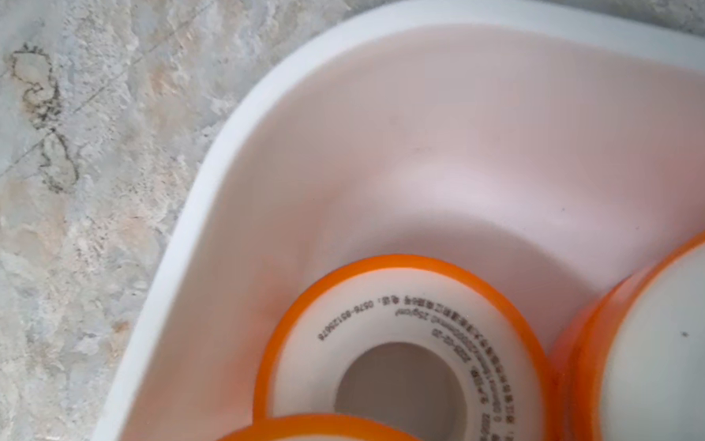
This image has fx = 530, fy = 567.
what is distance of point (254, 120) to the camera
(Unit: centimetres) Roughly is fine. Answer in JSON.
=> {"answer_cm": 11}
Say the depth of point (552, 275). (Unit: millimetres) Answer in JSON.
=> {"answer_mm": 146}
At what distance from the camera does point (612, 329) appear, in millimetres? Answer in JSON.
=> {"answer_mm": 102}
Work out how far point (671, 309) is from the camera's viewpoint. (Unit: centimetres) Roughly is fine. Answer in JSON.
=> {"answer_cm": 10}
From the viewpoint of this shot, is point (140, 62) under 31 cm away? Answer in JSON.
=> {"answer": true}
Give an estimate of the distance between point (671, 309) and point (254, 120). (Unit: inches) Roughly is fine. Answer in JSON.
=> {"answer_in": 3}
